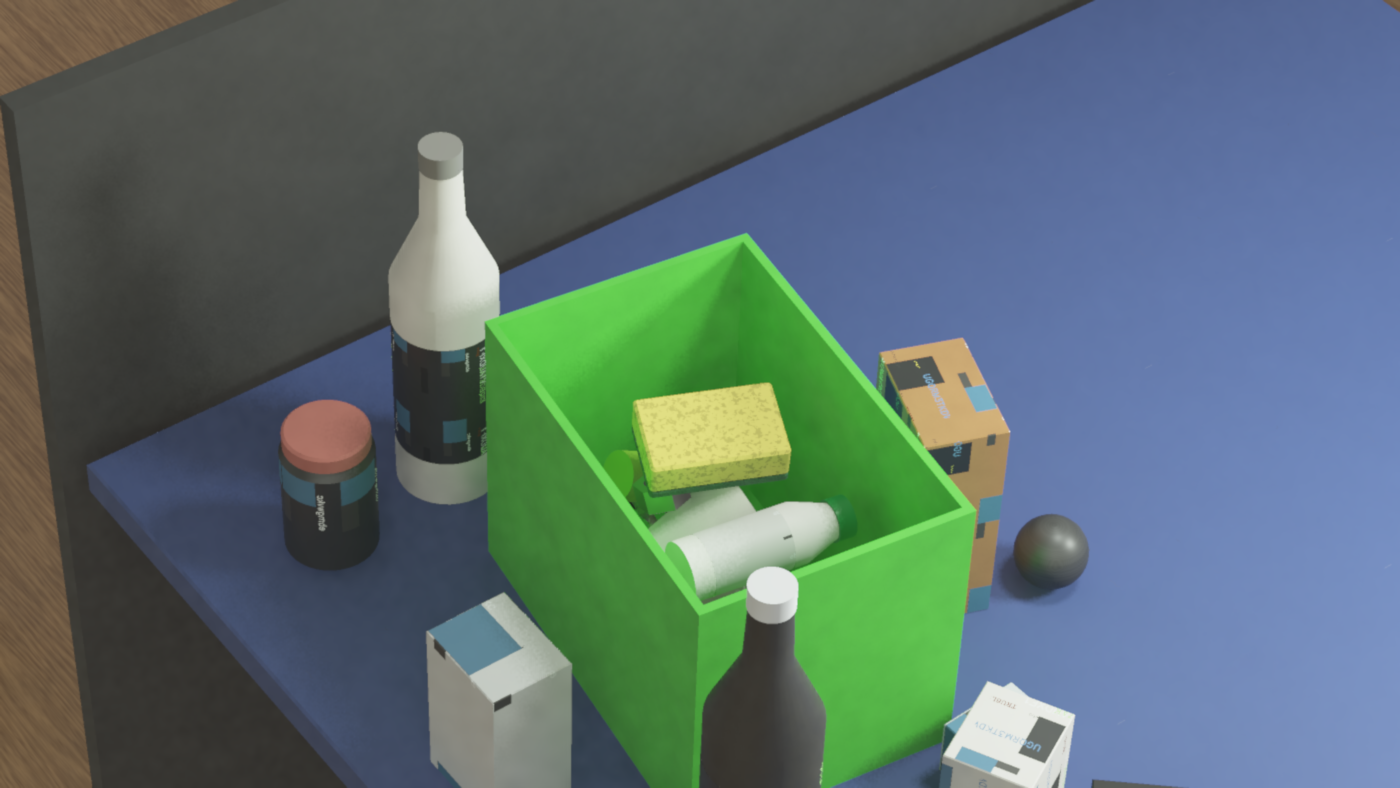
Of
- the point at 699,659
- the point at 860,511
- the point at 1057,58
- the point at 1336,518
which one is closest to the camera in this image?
the point at 699,659

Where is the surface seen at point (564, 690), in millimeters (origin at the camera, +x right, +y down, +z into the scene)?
(-87, 191, 2301)

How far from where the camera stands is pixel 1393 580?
100.07 inches

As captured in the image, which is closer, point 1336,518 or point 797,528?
point 797,528

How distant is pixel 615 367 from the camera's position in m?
2.470

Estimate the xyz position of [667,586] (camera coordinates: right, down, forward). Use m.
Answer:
(-0.020, 0.120, 2.231)

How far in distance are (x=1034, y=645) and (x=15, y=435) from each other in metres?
1.335

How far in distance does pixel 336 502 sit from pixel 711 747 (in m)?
0.412

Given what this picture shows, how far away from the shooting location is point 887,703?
7.735 ft

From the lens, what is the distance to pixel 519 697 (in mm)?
2274

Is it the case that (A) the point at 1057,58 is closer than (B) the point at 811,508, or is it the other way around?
(B) the point at 811,508

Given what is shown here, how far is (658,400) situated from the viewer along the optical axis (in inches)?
94.08

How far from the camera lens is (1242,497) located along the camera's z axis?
2.598m

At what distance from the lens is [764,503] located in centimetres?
256.7

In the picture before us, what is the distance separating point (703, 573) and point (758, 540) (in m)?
0.045

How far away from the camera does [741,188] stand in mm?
2833

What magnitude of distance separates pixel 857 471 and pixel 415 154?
46.3 centimetres
